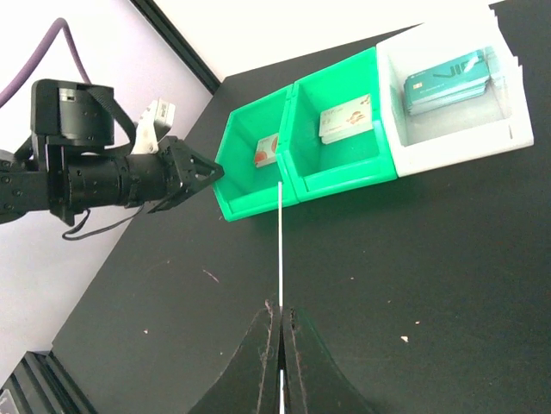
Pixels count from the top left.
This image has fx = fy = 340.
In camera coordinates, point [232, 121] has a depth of 21.3 in.
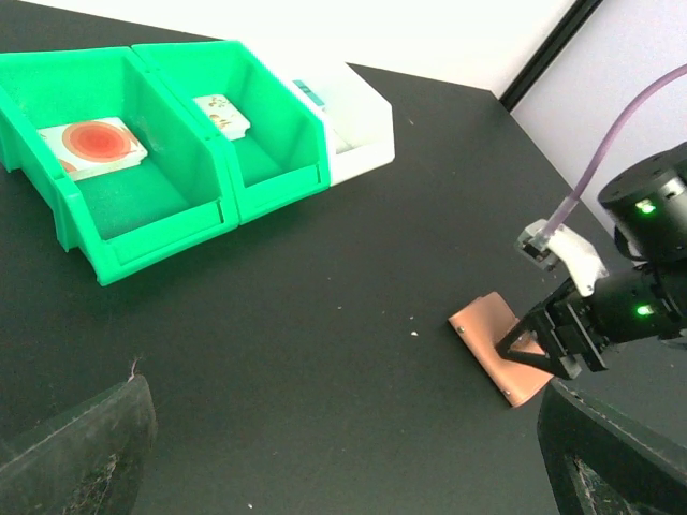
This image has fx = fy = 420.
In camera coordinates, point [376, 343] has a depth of 15.3 in.
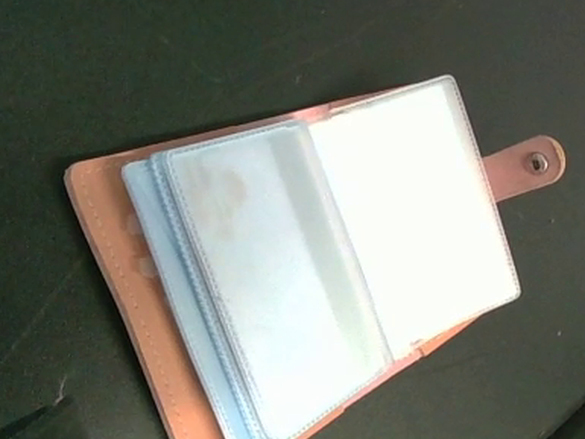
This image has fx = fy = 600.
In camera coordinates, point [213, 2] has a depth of 8.3 in.
